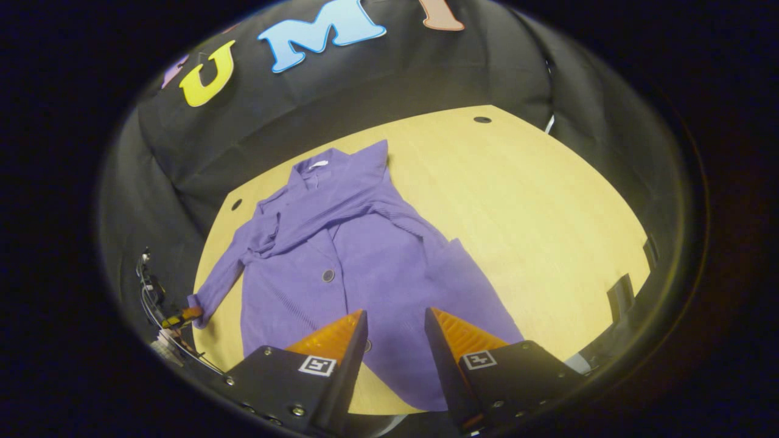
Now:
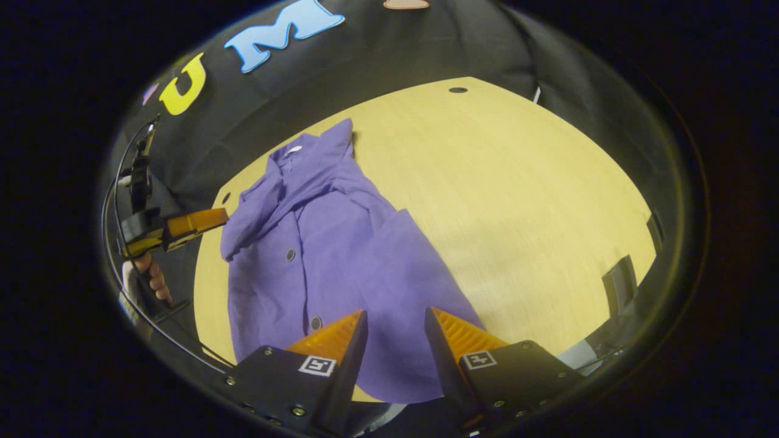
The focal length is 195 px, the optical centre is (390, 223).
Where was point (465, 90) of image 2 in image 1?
[488, 120]
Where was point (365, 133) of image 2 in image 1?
[397, 156]
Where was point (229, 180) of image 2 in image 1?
[240, 185]
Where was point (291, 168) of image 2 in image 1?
[317, 183]
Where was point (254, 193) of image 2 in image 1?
[274, 204]
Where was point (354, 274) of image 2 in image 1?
[405, 297]
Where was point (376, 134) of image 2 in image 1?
[408, 158]
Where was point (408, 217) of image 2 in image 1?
[460, 247]
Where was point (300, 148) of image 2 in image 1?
[327, 163]
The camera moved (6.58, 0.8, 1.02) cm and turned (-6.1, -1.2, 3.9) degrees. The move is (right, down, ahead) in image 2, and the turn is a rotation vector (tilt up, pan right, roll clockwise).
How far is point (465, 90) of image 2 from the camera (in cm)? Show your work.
In image 1: (488, 120)
Lens distortion: too large to triangulate
Depth: about 38.5 cm
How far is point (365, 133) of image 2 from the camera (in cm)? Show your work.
In image 1: (397, 156)
Lens distortion: too large to triangulate
Depth: about 38.6 cm
